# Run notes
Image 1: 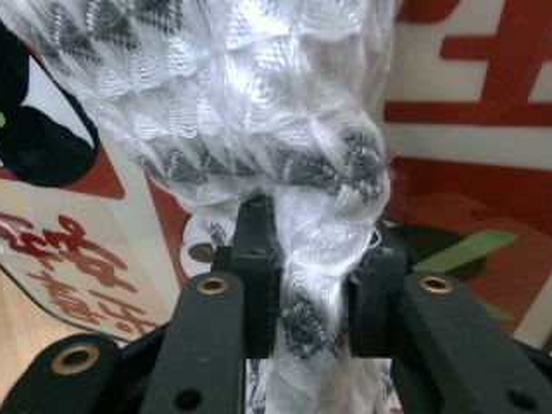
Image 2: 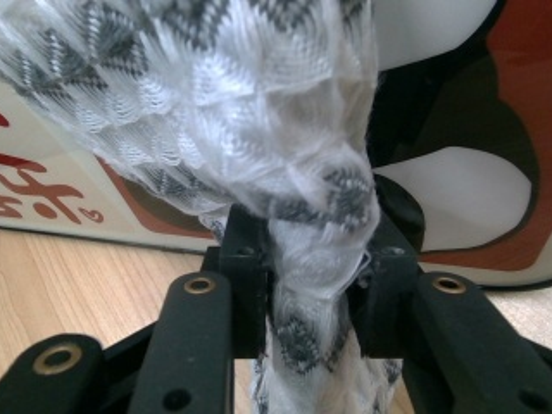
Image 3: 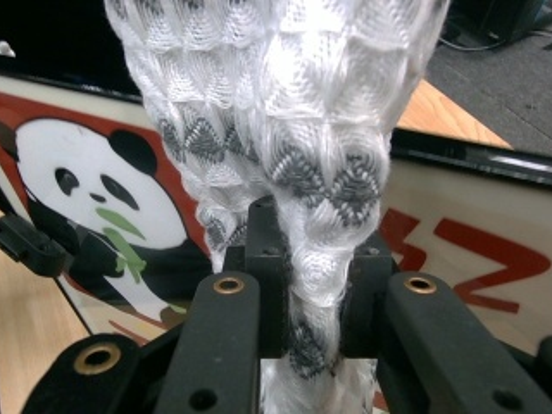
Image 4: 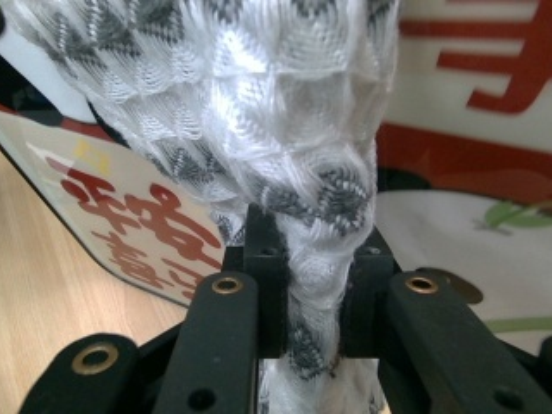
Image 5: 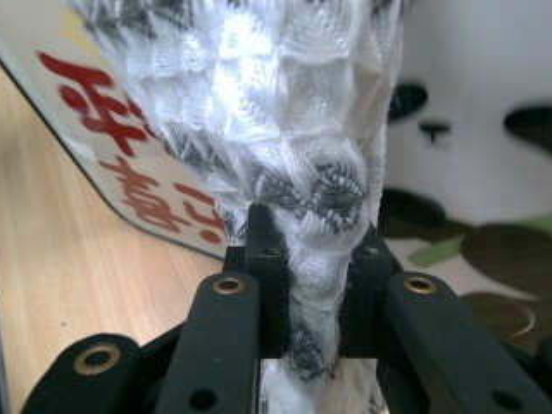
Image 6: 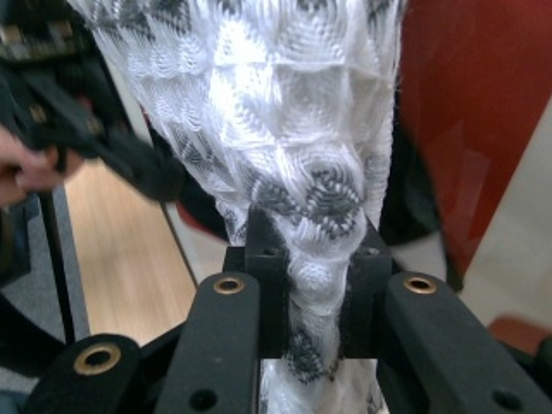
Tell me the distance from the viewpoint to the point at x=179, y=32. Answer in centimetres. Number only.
7.1
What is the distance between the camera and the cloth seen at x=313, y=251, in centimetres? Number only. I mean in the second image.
7.4
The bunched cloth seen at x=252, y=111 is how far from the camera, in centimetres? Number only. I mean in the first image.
6.8
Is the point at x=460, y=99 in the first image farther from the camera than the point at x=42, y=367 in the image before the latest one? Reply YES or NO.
NO
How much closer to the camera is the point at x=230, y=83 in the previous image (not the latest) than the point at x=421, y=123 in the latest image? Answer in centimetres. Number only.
3.4
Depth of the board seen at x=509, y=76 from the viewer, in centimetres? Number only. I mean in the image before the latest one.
8.1
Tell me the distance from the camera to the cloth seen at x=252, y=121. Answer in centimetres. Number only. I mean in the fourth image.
6.8
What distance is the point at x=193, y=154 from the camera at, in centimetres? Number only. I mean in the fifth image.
8.4
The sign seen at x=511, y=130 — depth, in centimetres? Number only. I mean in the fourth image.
7.8
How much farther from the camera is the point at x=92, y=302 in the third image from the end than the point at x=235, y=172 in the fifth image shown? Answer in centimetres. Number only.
19.7
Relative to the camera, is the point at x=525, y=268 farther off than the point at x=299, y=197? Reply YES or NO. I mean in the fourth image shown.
YES
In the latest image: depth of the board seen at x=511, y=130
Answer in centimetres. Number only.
9.1
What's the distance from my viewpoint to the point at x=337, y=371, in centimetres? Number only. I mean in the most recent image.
8.5
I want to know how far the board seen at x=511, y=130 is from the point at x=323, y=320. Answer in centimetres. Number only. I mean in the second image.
5.8
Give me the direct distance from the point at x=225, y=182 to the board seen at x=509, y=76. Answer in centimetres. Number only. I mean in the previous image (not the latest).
6.6
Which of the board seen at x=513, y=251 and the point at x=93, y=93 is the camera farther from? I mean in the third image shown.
point at x=93, y=93
